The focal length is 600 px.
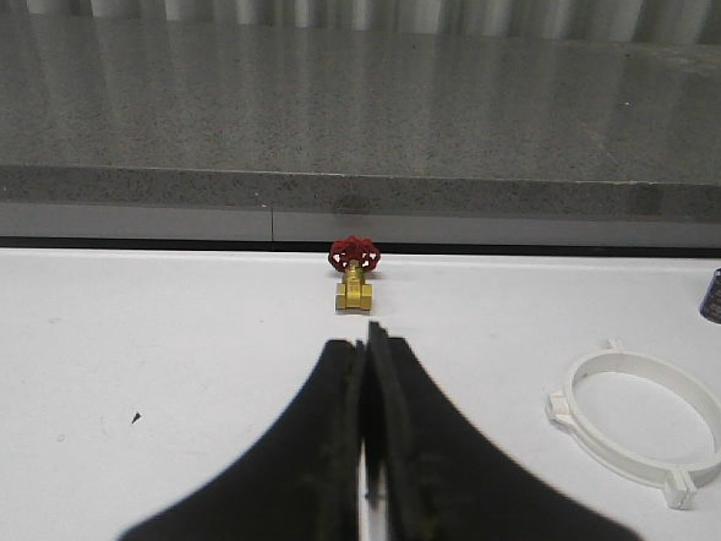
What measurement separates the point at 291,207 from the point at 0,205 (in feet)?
0.97

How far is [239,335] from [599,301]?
35.2 cm

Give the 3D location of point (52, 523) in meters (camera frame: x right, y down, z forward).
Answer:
(-0.194, 0.158, 0.390)

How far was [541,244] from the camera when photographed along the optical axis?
663 millimetres

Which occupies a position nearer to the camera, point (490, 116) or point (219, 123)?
point (219, 123)

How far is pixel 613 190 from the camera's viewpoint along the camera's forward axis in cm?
61.0

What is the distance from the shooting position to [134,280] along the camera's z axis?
60.1 centimetres

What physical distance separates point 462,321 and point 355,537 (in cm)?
50.9

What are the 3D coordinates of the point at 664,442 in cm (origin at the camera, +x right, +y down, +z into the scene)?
(22.9, 12.9, 46.2)

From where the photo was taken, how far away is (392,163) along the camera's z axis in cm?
62.6

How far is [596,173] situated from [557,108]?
19.7 cm

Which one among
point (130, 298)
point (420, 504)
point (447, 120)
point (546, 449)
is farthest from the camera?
point (447, 120)

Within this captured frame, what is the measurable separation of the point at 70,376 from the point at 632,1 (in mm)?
1054

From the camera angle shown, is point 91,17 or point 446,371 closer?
point 446,371

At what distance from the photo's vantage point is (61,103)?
72.9cm

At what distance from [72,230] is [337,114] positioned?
32.9cm

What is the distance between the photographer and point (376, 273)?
2.062 feet

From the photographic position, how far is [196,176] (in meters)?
0.60

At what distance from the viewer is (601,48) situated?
1.04 meters

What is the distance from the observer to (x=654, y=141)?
27.47 inches

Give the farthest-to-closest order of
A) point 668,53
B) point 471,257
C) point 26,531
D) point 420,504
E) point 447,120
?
point 668,53 → point 447,120 → point 471,257 → point 26,531 → point 420,504

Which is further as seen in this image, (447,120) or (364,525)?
(447,120)

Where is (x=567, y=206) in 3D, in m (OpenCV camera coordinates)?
(0.214, -0.067, 0.620)
